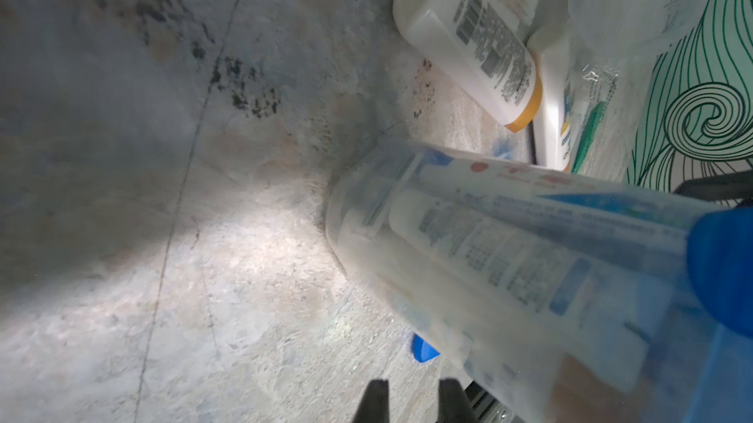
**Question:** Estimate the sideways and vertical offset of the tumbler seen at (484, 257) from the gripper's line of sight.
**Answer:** 20 mm right and 34 mm up

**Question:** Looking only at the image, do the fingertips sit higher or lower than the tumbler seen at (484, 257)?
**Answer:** lower

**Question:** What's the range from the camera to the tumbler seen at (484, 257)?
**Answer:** 92 mm

